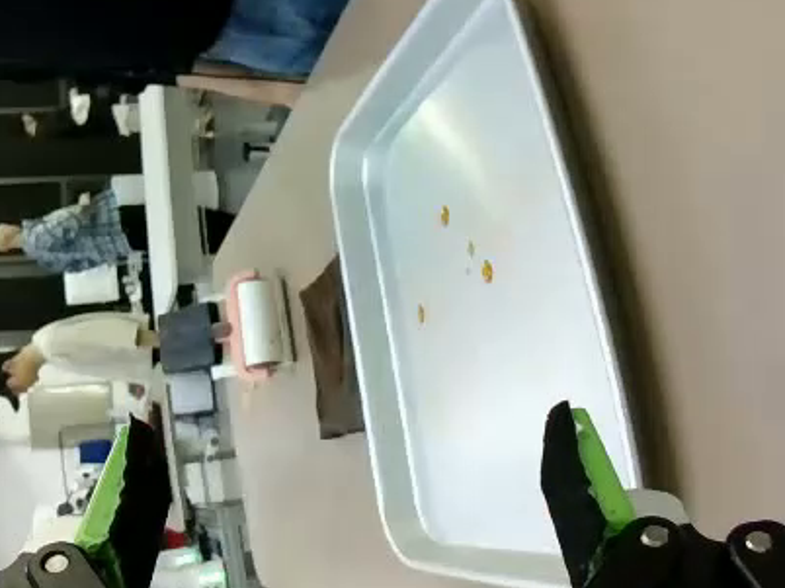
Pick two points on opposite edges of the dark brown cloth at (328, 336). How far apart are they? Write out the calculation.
Actual size ≈ 16.2 cm
Edge pixels: (320, 274), (343, 435)
Size in pixels = √((343 − 320)² + (435 − 274)²) = 163 px
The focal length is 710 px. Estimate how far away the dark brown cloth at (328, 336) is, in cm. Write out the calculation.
Distance = focal length × actual size / size in pixels = 710 × 16.2 / 163 = 70.6 cm
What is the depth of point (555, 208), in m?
0.367
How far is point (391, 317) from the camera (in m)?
0.567
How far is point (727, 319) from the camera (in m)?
0.256
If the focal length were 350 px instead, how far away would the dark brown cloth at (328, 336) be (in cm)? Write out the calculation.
Distance = focal length × actual size / size in pixels = 350 × 16.2 / 163 = 34.8 cm
